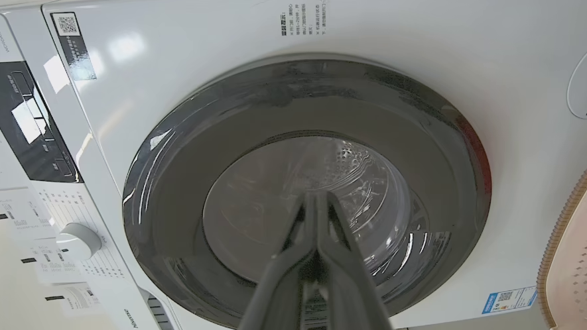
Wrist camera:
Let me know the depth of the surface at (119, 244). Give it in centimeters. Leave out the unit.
55.5
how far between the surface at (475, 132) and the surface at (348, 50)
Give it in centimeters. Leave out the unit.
19.0
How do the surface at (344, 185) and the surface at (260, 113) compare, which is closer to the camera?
surface at (260, 113)
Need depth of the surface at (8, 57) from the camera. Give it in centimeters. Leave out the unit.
42.5
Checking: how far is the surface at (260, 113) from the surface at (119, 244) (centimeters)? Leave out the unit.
36.0
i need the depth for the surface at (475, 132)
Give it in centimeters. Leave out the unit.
39.5
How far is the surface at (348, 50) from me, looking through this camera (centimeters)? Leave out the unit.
37.3
